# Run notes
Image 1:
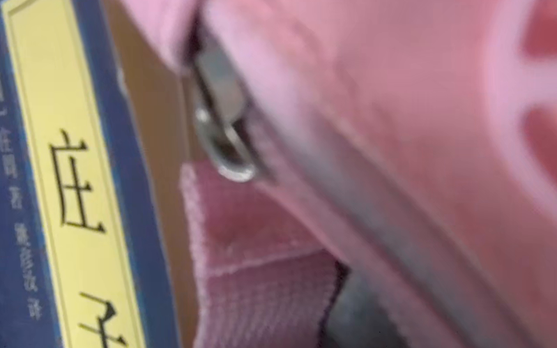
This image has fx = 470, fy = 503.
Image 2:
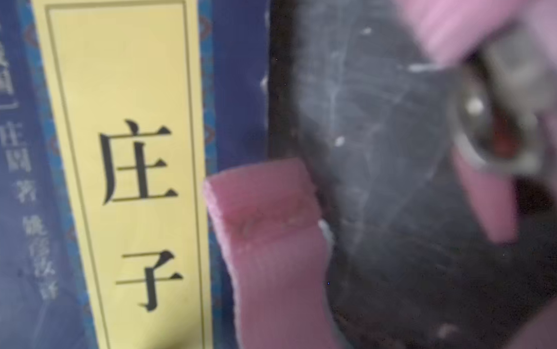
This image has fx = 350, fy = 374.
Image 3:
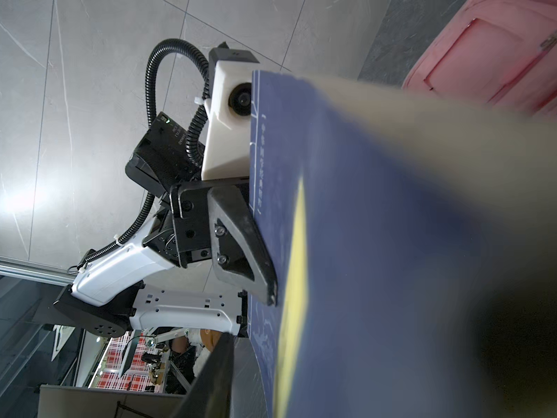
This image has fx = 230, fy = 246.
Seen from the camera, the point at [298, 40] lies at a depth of 62.0cm.
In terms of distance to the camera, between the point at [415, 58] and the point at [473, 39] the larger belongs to the point at [415, 58].
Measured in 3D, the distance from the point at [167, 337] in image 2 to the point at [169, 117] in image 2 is 5.3cm.
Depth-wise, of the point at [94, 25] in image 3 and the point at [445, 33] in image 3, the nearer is the point at [445, 33] in image 3.
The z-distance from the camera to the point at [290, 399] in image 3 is 10.0cm.
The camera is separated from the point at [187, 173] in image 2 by 7.2cm.
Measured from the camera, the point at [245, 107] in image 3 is 14.4cm away.
